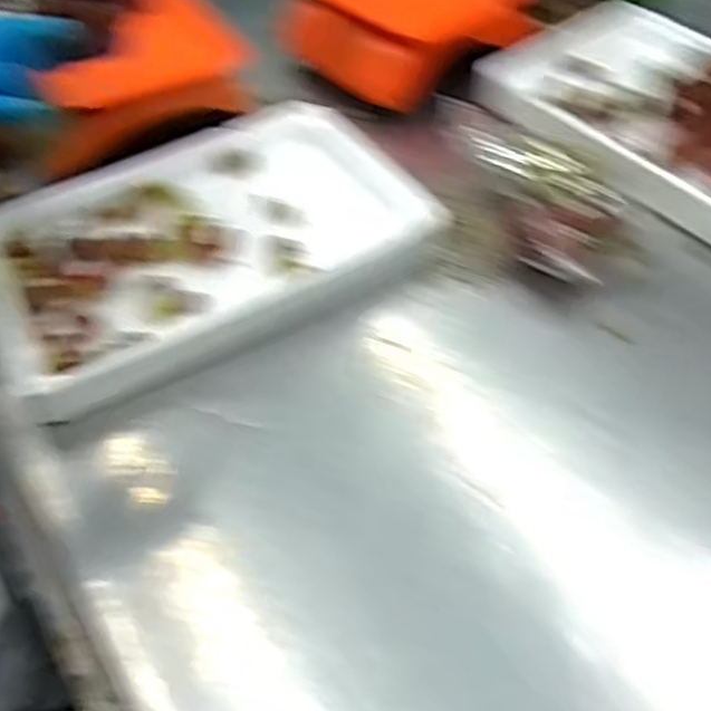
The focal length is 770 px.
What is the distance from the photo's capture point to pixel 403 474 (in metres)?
0.731

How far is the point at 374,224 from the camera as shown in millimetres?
917

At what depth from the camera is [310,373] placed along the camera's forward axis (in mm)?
784

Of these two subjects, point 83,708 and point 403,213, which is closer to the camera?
point 83,708

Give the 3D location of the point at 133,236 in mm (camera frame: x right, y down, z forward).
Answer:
(-266, -143, 912)

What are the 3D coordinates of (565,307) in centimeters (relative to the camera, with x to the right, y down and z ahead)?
(23.4, -5.4, 86.6)

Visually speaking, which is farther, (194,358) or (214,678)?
(194,358)

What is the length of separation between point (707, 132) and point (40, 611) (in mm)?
955

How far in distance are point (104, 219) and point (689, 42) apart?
86.5 cm

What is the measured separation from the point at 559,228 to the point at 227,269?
373 millimetres

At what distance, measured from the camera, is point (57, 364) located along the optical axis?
783mm

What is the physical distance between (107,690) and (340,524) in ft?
0.765

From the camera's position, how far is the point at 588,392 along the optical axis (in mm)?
794

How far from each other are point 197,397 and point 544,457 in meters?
0.346

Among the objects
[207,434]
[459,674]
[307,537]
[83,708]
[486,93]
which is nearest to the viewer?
[83,708]

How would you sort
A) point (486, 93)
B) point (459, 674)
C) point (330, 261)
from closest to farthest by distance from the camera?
point (459, 674)
point (330, 261)
point (486, 93)

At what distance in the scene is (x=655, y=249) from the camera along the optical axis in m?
0.912

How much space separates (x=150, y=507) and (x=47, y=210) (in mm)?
382

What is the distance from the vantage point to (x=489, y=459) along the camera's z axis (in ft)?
2.438

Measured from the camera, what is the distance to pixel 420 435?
75.5cm

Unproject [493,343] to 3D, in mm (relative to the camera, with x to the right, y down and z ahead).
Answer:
(148, -13, 827)

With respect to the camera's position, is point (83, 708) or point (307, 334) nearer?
point (83, 708)

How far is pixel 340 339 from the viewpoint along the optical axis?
805 mm
